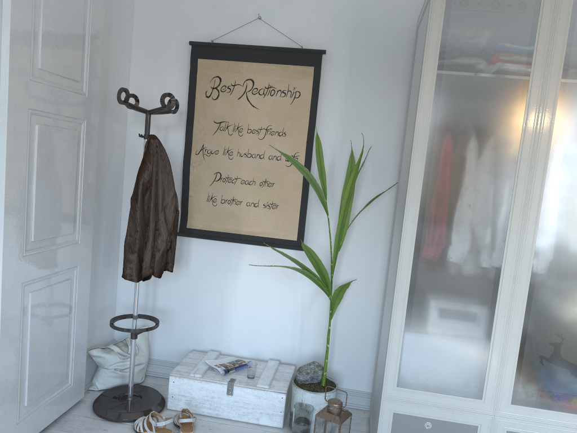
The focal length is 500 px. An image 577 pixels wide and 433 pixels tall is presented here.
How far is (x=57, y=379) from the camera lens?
2.43 m

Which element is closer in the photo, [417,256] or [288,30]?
[288,30]

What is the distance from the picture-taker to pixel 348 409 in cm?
291

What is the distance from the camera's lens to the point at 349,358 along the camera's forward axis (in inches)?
116

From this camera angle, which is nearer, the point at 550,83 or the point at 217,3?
the point at 550,83

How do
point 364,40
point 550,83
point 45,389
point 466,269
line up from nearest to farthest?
1. point 550,83
2. point 45,389
3. point 364,40
4. point 466,269

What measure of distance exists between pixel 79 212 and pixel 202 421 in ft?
4.07

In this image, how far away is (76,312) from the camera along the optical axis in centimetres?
253

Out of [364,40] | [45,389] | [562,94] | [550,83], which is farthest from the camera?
[562,94]

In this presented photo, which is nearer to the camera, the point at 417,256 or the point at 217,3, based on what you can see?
the point at 217,3

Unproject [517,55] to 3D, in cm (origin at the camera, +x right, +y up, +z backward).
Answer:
(203, 151, -443)

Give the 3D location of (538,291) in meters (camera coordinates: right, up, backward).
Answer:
(1.92, -0.50, -3.83)

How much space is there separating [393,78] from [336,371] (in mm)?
1725

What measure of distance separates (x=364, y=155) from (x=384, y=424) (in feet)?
4.65

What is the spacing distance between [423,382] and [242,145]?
2.55m

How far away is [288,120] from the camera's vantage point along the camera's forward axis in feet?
9.32

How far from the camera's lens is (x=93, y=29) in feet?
7.86

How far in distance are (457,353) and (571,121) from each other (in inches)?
86.1

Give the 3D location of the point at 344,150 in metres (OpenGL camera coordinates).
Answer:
(0.32, 0.43, -2.84)

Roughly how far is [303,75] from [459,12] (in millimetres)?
2960

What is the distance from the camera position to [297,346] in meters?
3.00

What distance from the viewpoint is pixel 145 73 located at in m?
2.97

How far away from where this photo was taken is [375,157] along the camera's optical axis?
282 centimetres
